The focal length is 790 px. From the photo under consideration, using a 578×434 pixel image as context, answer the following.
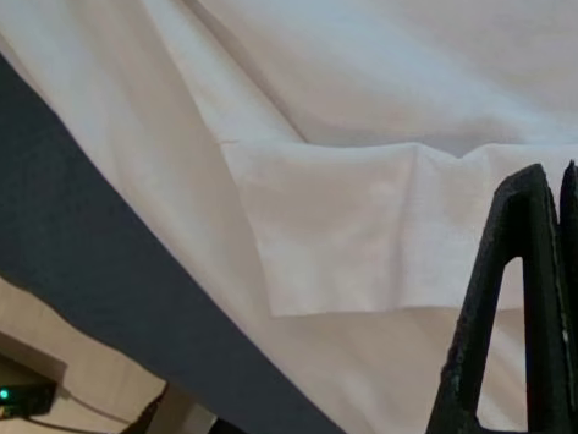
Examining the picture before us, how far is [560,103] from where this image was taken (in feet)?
0.869

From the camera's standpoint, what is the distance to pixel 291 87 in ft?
1.070

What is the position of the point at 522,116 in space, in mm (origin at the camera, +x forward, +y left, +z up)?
(270, -82, 36)

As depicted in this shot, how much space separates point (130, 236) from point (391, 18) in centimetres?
17.9

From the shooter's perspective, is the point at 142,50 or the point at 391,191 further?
the point at 142,50

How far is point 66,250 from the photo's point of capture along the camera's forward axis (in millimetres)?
451

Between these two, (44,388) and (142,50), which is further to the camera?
(44,388)

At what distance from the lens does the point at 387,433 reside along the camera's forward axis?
0.291 metres

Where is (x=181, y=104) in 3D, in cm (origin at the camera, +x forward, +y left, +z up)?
(36.1, 4.4, 4.8)

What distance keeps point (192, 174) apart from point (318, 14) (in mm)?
88

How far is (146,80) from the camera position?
0.375 m

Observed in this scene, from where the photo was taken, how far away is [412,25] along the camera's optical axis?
305mm

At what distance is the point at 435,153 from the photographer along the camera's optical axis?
0.906ft

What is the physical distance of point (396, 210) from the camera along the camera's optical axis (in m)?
0.280

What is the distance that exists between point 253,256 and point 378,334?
70 mm

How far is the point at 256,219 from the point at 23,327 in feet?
4.042

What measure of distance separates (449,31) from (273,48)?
7.5 cm

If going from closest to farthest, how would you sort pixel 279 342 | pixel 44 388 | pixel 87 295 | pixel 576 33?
pixel 576 33
pixel 279 342
pixel 87 295
pixel 44 388

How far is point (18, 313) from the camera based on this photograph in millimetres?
1473

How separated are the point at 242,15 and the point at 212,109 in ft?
0.135

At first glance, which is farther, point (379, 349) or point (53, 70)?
point (53, 70)

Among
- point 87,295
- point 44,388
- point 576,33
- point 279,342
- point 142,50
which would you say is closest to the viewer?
point 576,33

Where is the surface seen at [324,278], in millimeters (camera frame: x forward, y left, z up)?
(301, -14, -23)
